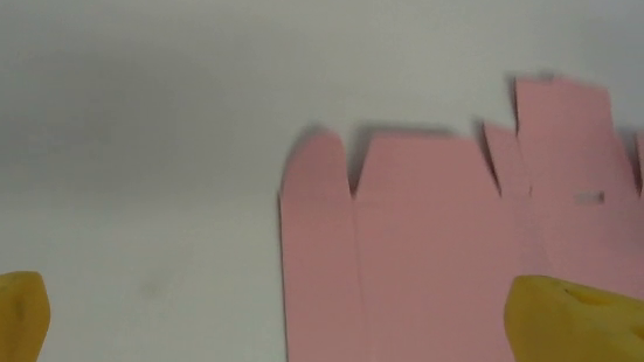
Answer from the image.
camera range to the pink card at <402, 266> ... 24.9cm
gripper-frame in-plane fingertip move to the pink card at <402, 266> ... Right by 7.0cm, down by 10.7cm
